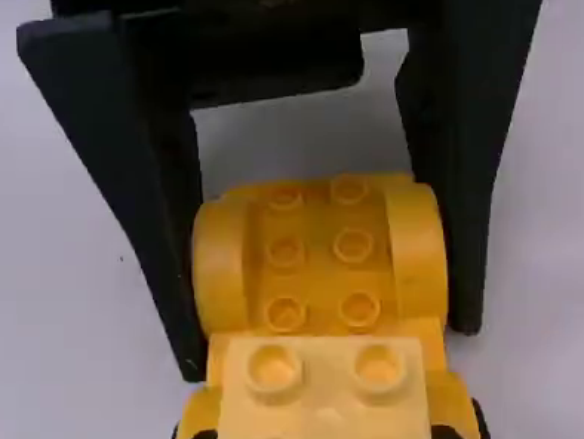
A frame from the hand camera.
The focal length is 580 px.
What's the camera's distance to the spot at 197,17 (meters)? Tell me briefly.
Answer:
Relative to the camera, the spot at 197,17 sits at a depth of 0.125 m.
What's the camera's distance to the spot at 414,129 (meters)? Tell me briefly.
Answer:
Relative to the camera, the spot at 414,129 sits at a depth of 0.145 m.
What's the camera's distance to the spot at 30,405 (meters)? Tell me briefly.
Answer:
Relative to the camera, the spot at 30,405 sits at a depth of 0.146 m.
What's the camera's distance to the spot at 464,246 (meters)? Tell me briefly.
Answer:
Relative to the camera, the spot at 464,246 sits at a depth of 0.129 m.
